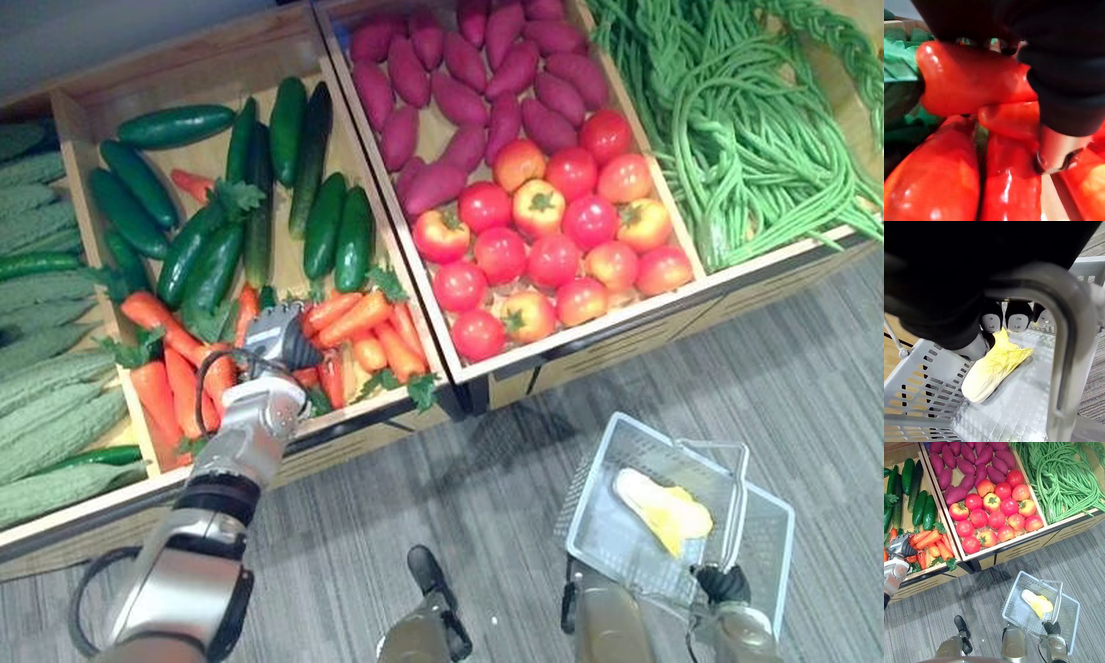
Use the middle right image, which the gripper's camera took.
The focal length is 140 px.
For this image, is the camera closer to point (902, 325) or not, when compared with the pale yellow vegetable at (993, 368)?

Yes.

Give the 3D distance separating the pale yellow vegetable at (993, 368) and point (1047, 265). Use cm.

30.1 centimetres.

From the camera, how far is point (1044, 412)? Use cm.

26.9 centimetres.

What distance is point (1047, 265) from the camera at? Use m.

0.054 metres.

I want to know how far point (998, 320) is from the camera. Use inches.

3.7 inches.

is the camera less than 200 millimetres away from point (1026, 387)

No.

